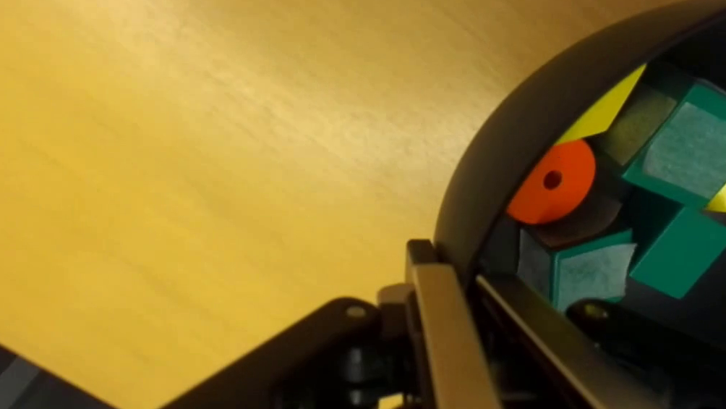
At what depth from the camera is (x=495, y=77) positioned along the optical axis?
261 mm

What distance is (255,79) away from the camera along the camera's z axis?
29.7 centimetres

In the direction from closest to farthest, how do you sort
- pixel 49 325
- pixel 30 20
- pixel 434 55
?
pixel 434 55 → pixel 30 20 → pixel 49 325

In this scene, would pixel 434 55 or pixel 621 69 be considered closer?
pixel 621 69

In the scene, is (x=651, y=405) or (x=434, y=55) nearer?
(x=651, y=405)

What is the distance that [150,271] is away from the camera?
446 millimetres

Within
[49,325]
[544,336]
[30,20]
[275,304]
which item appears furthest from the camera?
[49,325]

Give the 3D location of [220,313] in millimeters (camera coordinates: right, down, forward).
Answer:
(-124, 95, 459)

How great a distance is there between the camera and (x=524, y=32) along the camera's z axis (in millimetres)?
244

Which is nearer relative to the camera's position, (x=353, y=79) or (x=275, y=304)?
(x=353, y=79)

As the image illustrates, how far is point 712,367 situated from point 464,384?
52mm

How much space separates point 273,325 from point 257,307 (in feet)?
0.078

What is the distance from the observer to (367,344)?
4.62 inches

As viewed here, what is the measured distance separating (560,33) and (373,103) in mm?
98

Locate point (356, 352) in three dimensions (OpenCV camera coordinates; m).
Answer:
(-0.002, 0.032, 0.115)

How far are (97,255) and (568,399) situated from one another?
1.464 feet

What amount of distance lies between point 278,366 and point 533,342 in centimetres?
4.9

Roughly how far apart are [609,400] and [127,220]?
39.3 cm

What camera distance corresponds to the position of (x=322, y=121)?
0.996 feet

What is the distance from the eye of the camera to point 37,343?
59.7cm

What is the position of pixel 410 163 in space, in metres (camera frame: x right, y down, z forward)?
(0.027, -0.023, 0.307)

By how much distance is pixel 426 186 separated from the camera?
31.4 centimetres

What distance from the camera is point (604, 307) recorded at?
0.125m
